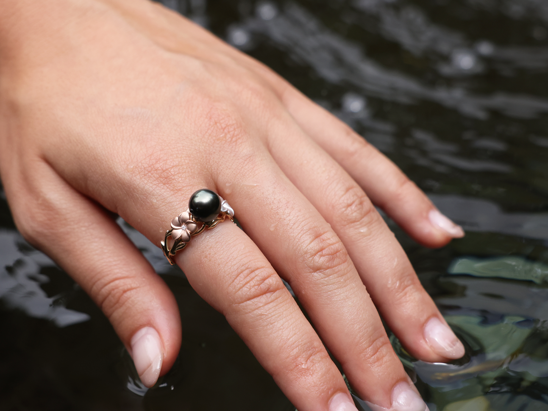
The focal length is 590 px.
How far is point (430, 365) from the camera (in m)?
0.155
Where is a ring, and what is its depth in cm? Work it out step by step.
Position in the image: (195, 221)
Edges: (162, 252), (221, 197)
Span in pixels = sqrt((221 - 162)**2 + (252 - 197)**2) = 81 px
Actual span ~ 2.0 cm
Distance = focal length * actual span / span in pixels = 590 * 2.0 / 81 = 14.6 cm
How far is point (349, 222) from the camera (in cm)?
16.4
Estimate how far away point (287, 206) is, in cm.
15.5
